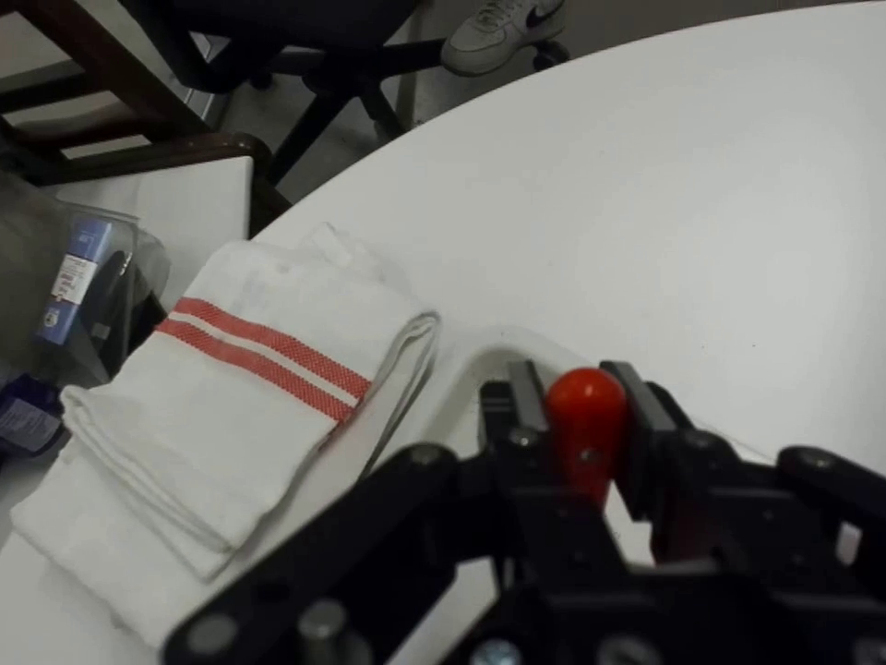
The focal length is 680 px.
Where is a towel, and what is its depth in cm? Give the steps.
Pixel: (283, 358)
Opposite edges: (62, 568), (382, 279)
Size in pixels = √((382 - 62)² + (568 - 279)²) = 431 px
True size ≈ 19.9 cm
Depth = focal length × true size / size in pixels = 680 × 19.9 / 431 = 31.4 cm
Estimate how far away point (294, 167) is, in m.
1.456
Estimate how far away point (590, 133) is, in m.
0.389
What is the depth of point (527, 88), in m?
0.414
